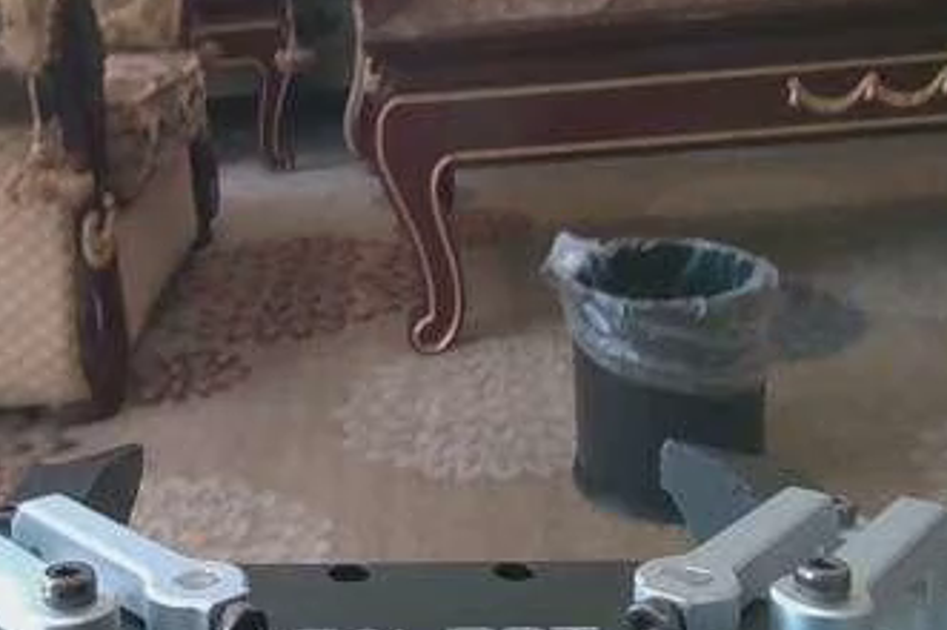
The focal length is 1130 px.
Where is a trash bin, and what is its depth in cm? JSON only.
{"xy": [670, 319], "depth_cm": 117.8}
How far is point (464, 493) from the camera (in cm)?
135.5
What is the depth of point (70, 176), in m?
1.382
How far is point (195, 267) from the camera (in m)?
2.304
